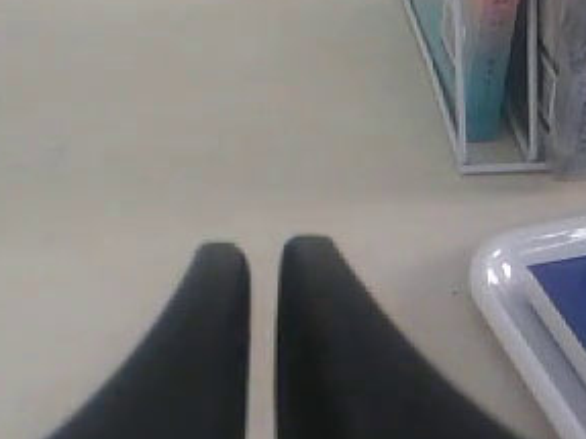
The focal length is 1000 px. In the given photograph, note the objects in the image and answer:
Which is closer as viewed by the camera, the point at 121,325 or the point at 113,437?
the point at 113,437

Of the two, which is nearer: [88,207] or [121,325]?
[121,325]

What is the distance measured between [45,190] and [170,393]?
0.37m

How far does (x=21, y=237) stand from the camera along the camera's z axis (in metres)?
0.42

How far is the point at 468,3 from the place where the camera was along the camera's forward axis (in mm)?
443

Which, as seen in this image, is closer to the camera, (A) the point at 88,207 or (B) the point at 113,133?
(A) the point at 88,207

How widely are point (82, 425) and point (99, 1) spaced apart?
20.84 inches

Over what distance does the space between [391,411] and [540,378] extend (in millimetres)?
286

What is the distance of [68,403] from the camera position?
353 mm

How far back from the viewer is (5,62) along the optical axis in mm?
525

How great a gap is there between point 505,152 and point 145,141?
167 mm

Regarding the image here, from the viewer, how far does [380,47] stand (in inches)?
21.17

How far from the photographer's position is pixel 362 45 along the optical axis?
1.771 ft

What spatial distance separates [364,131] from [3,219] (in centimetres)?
17.0

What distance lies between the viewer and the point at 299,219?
42.8cm

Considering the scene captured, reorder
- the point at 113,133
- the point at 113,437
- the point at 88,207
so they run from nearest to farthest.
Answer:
1. the point at 113,437
2. the point at 88,207
3. the point at 113,133

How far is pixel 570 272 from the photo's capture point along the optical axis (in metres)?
0.39

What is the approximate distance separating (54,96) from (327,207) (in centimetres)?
16.0

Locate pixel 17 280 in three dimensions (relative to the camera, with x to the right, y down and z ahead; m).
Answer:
(-0.108, 0.024, 0.398)

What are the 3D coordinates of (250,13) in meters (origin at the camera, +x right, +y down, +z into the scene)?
(-0.025, -0.118, 0.568)

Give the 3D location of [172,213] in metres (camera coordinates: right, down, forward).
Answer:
(-0.051, -0.003, 0.431)

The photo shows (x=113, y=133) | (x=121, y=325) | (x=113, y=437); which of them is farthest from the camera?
(x=113, y=133)

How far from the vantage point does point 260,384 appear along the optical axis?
1.186ft
